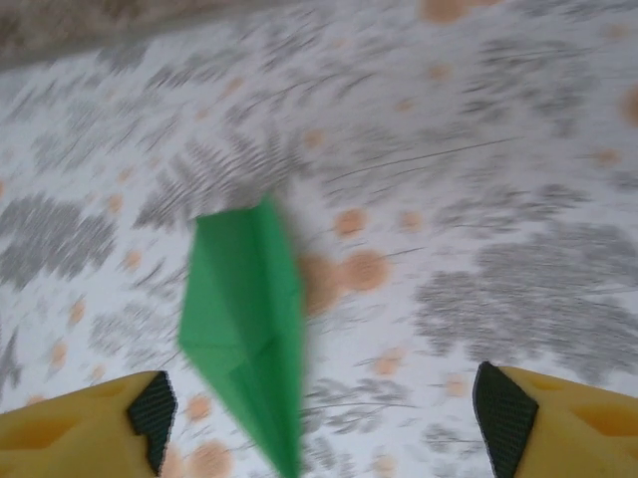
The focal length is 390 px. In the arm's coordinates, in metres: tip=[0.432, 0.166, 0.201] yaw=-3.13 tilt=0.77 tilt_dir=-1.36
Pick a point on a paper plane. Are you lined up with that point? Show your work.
Paper plane: pixel (249, 319)
Where the gripper would land if it went straight down: (377, 372)
Offset right in the picture ≈ -0.082 m
Offset up in the picture ≈ 0.036 m
Picture right, in the arm's axes = (cos(yaw), sin(yaw)) = (cos(-3.13), sin(-3.13)) = (-1.000, -0.012)
Picture up, in the arm's axes = (-sin(yaw), cos(yaw)) = (0.012, -1.000)
Move = offset right × picture right + offset up × picture up = -0.082 × (-1.000, -0.012) + 0.036 × (0.012, -1.000) = (0.082, -0.035) m
New position = tip + move = (0.432, 0.166) + (0.082, -0.035) = (0.514, 0.131) m
Length of the move = √(0.082² + (-0.035)²) = 0.089 m
Lined up (within 0.02 m)? 0.089 ≥ 0.02, so no
